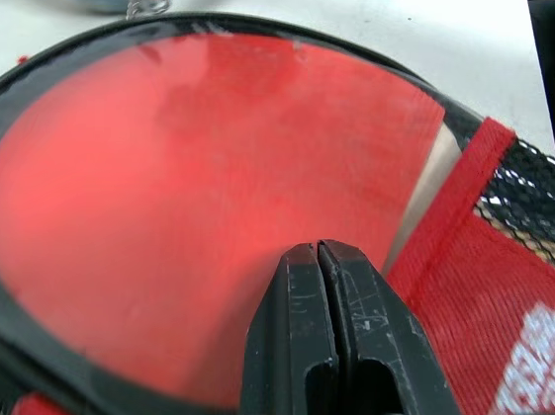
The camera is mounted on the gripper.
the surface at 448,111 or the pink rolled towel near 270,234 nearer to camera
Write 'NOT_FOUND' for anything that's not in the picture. NOT_FOUND
Could you estimate how far the surface at 218,386 is from the camera in meters? Number only. 0.084
depth of the surface at 51,277
Use meters. Number only. 0.098
